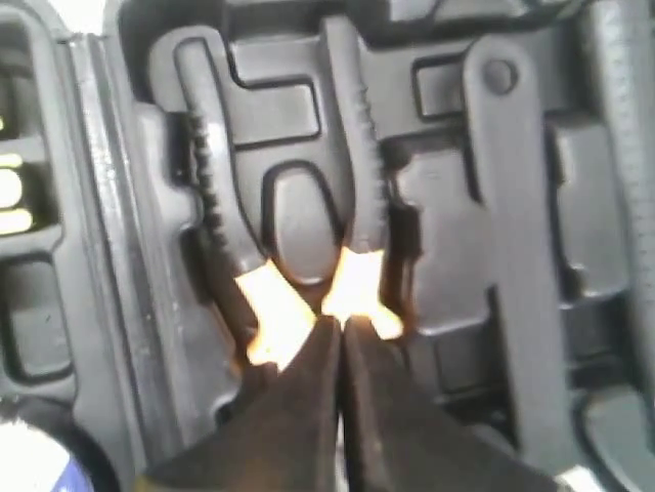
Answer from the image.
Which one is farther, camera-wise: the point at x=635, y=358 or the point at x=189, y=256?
The point at x=635, y=358.

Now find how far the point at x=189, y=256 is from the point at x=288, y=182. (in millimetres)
~35 millimetres.

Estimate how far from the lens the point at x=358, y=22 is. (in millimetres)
~155 millimetres.

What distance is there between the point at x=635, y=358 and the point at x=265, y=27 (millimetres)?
~160 millimetres.

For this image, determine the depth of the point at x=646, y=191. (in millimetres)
~158 millimetres.

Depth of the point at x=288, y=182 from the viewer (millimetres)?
~149 millimetres.

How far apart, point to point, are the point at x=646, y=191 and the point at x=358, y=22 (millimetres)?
~103 millimetres.

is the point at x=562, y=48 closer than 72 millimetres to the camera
No.

